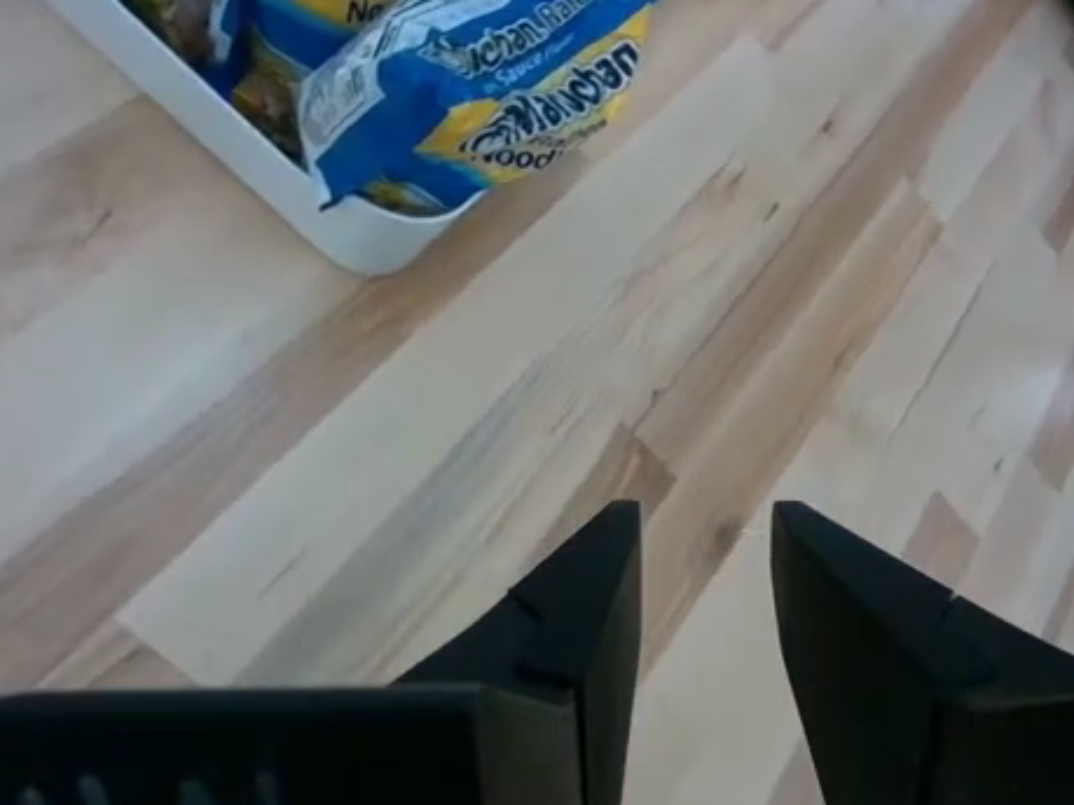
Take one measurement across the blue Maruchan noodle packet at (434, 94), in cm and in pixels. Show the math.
Physical span ≈ 10.4 cm
Edge pixels: (300, 94), (623, 94)
Apparent span = 623 − 300 = 323 px
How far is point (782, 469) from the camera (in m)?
0.39
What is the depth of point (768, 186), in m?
0.42
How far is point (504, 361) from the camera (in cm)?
33.1
